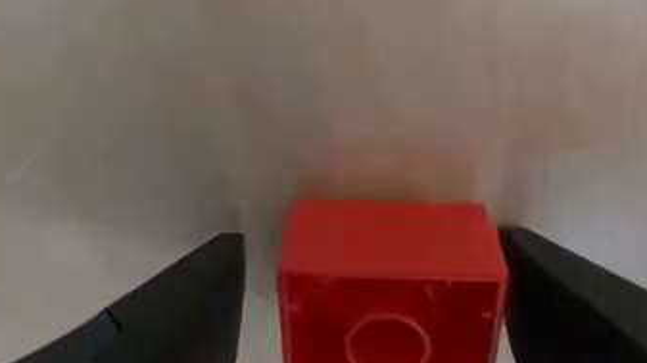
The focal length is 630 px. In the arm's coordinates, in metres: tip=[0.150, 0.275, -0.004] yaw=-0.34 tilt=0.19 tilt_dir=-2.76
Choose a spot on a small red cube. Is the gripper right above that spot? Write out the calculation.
Small red cube: at (390, 314)
Going straight down, the gripper lands at: (376, 255)
Error right in the image ≈ 0.003 m
Error up in the image ≈ 0.007 m (measured parallel to the ground, though from here the point appears below the landing spot)
Image right, in the arm's axes = (cos(yaw), sin(yaw)) = (cos(-0.34), sin(-0.34)) = (0.943, -0.333)
Image up, in the arm's axes = (-sin(yaw), cos(yaw)) = (0.333, 0.943)
Move = error right × image right + error up × image up = 0.003 × (0.943, -0.333) + 0.007 × (0.333, 0.943) = (0.005, 0.006) m
Target = tip + move = (0.150, 0.275) + (0.005, 0.006) = (0.155, 0.281) m
Length of the move = √(0.005² + 0.006²) = 0.008 m
Lined up (within 0.02 m)? 0.008 < 0.02, so yes
